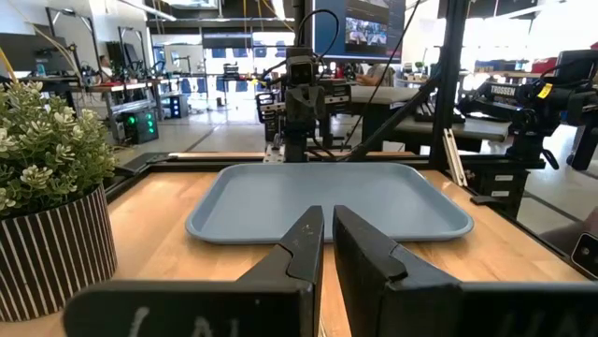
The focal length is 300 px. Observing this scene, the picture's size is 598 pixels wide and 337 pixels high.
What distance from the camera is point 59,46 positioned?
3575 millimetres

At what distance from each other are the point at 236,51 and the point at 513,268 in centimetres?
557.0

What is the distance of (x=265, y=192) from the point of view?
62.4 centimetres

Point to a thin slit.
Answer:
(327, 213)

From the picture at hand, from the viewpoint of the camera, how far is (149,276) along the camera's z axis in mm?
377

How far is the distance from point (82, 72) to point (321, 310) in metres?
4.867

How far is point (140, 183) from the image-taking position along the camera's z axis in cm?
68.0

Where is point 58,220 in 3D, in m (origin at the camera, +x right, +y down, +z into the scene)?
(-0.243, 0.048, 0.299)

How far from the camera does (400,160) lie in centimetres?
80.4

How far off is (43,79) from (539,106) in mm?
4720

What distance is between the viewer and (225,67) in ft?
17.413

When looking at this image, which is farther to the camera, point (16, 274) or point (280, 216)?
point (280, 216)

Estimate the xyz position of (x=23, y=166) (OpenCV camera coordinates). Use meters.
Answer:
(-0.253, -0.005, 0.273)

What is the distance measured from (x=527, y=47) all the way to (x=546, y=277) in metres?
5.259

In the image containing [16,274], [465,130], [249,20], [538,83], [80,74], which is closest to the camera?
[16,274]

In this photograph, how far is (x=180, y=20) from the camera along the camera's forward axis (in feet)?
16.911

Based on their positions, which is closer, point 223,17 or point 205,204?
point 205,204

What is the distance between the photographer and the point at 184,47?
521.9 cm
